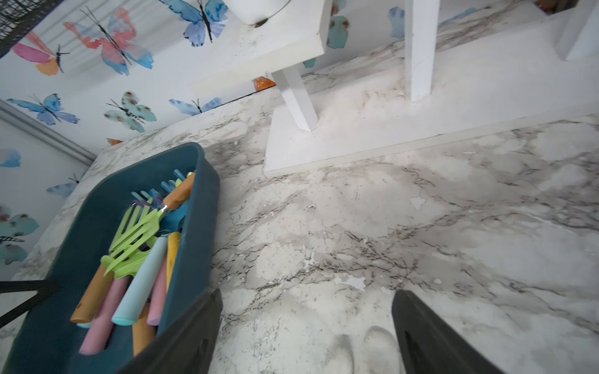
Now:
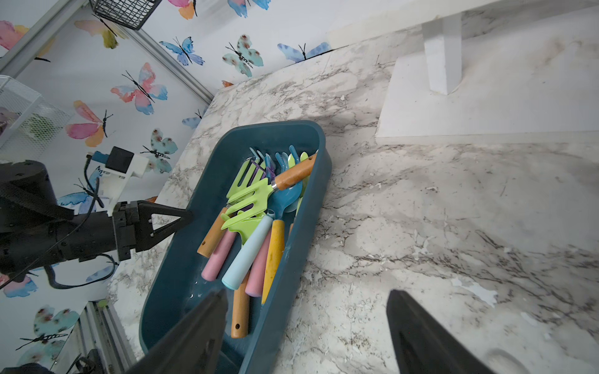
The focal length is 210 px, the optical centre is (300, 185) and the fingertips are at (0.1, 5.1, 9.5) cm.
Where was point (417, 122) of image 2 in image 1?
[293, 154]
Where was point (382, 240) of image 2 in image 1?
[278, 263]
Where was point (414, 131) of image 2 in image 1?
[293, 162]
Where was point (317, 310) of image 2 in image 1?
[222, 365]
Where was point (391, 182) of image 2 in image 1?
[281, 208]
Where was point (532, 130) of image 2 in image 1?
[363, 149]
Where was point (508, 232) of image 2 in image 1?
[363, 226]
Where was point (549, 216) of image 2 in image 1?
[384, 207]
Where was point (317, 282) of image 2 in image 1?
[221, 332]
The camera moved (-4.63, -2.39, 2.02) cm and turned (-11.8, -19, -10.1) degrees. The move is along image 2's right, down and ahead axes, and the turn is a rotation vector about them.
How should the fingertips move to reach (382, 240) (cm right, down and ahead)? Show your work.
Same point in image 1: (278, 263)
Lens distortion: small
Corrected for the turn = (278, 263) rotated by (11.8, 19, 10.1) degrees = (338, 218)
Parallax in x = 338 - 382 = -44 px
Pixels from centre = 338 - 300 = 38 px
Depth = (focal length * move right - pixels from centre * move ahead) / parallax = (210 * (-4.63) - 38 * 2.02) / (-44) = (-972.3 - 76.76) / (-44) = -1049.06 / (-44) = 23.8 cm
Right of the camera ≈ 9.3 cm
Down from the camera ≈ 5.8 cm
Offset = (right, down, depth) - fingertips = (9.3, 5.8, 23.8) - (0.1, 5.1, 9.5) = (9.2, 0.7, 14.3) cm
Between the fingers? no
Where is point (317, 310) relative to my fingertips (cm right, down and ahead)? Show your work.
Same point in image 1: (222, 365)
Lens distortion: small
Corrected for the turn = (222, 365) rotated by (11.8, 19, 10.1) degrees = (279, 284)
Parallax in x = 279 - 317 = -38 px
Pixels from centre = 279 - 300 = -21 px
Depth = (focal length * move right - pixels from centre * move ahead) / parallax = (210 * (-4.63) - (-21) * 2.02) / (-38) = (-972.3 - (-42.42)) / (-38) = -929.88 / (-38) = 24.5 cm
Right of the camera ≈ 1.9 cm
Down from the camera ≈ 13.7 cm
Offset = (right, down, depth) - fingertips = (1.9, 13.7, 24.5) - (0.1, 5.1, 9.5) = (1.8, 8.6, 15.0) cm
Between the fingers? no
